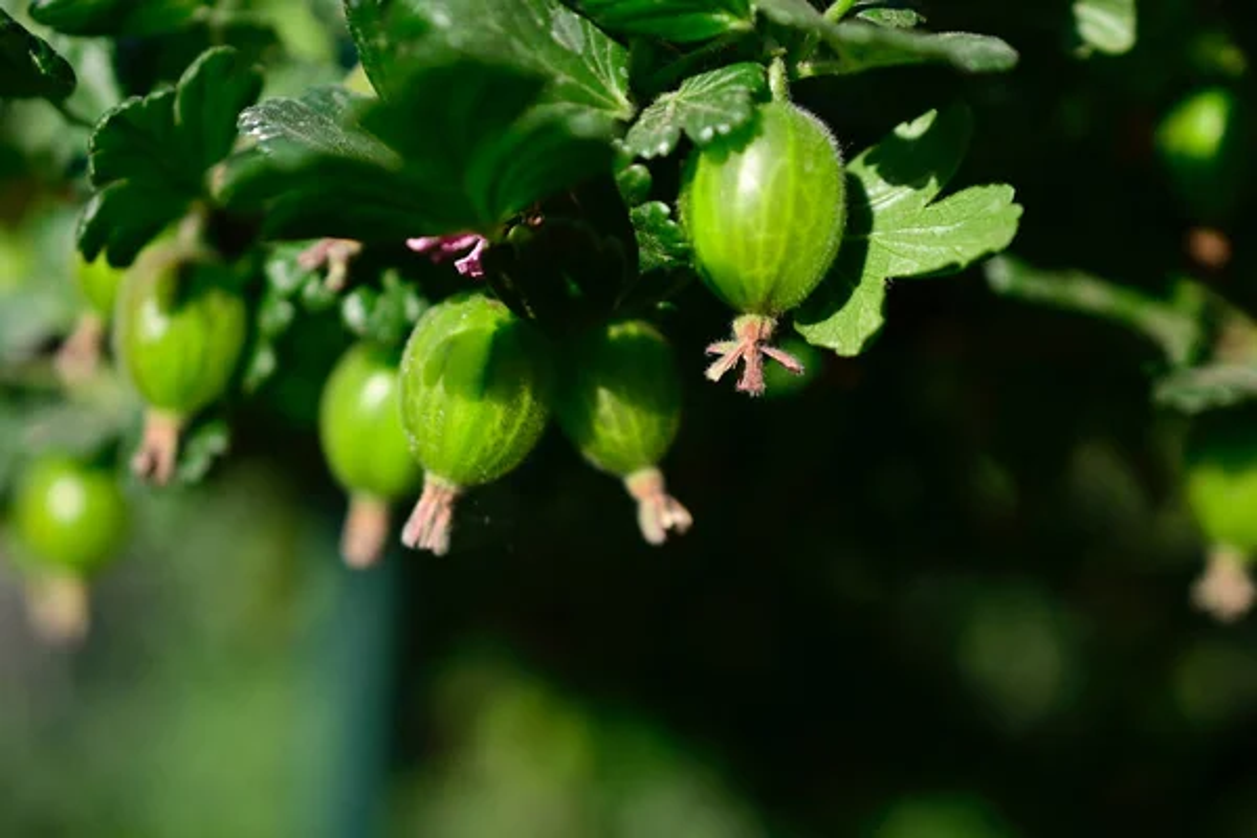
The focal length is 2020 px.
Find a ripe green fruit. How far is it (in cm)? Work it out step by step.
Location: (765, 227)
Edge pixels: (740, 388), (784, 103)
Size in pixels = √((784 - 740)² + (388 - 103)²) = 288 px
Physical size ≈ 2.2 cm
Distance = focal length × physical size / size in pixels = 2020 × 2.2 / 288 = 15.4 cm
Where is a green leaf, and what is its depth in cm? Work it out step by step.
Location: (413, 158)
Edge pixels: (225, 179), (610, 133)
Size in pixels = √((610 - 225)² + (179 - 133)²) = 388 px
Physical size ≈ 2.8 cm
Distance = focal length × physical size / size in pixels = 2020 × 2.8 / 388 = 14.6 cm
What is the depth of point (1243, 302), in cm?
21.8
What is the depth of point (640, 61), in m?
0.162
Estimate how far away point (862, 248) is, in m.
0.164
